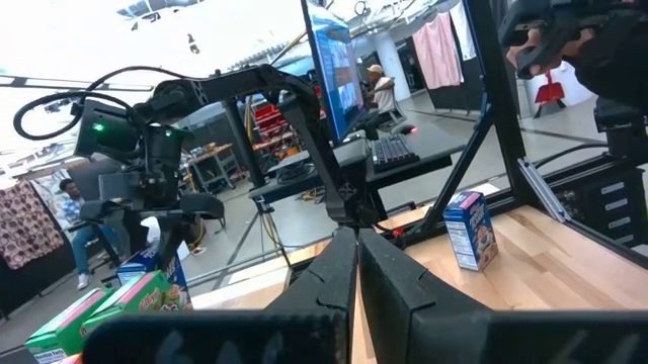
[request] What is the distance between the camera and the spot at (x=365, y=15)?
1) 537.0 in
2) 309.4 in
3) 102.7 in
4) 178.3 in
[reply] 4
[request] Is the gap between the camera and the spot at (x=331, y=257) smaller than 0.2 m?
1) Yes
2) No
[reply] 1
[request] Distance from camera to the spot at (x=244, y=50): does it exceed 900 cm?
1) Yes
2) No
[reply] 2
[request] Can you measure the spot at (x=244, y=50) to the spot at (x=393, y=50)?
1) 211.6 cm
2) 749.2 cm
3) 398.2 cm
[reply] 1
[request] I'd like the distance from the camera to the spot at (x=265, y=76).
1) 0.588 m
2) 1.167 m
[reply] 1
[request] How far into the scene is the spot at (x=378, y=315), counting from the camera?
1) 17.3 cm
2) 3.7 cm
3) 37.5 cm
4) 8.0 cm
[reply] 4
